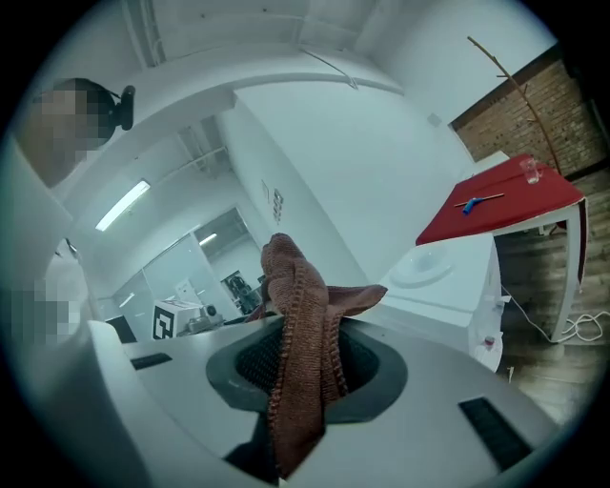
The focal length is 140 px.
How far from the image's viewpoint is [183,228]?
2.066 m

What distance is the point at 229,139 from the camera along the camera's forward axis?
1385 mm

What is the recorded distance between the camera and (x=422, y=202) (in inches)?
30.58

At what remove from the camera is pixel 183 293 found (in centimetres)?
192.5

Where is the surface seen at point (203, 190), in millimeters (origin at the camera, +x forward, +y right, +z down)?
(2233, -1928, -1031)

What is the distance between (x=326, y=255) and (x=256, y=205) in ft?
5.450

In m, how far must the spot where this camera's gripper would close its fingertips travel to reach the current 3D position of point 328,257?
0.736

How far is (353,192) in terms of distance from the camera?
632 millimetres

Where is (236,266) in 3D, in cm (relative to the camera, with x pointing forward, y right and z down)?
(492.2, -258.2, 75.7)

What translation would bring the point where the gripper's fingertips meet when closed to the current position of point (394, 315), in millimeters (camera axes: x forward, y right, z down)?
(193, 217, 115)

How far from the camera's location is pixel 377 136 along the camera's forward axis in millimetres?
782

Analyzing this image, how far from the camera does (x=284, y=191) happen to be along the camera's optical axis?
0.831 meters

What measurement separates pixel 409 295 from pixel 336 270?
552 millimetres

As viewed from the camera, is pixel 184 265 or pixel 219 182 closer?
pixel 184 265

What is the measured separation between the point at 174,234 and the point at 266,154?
2466 mm

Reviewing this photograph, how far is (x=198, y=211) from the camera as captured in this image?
7.139ft

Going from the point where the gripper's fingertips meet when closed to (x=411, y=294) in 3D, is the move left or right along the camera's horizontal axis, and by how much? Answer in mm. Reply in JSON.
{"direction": "right", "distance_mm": 239}

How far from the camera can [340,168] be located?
0.639 metres

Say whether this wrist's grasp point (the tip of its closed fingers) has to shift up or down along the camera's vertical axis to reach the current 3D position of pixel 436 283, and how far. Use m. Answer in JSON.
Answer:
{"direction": "down", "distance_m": 0.028}

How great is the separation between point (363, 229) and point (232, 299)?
236.5 cm

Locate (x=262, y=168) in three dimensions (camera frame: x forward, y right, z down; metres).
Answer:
(0.944, -0.326, -0.561)

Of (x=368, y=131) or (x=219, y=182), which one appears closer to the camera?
(x=368, y=131)

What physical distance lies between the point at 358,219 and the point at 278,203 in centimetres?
66.3

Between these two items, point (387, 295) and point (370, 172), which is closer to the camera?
point (387, 295)

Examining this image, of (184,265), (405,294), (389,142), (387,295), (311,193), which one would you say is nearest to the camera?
(405,294)

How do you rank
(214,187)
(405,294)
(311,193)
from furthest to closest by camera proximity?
(214,187)
(311,193)
(405,294)

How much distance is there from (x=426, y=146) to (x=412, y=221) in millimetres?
967
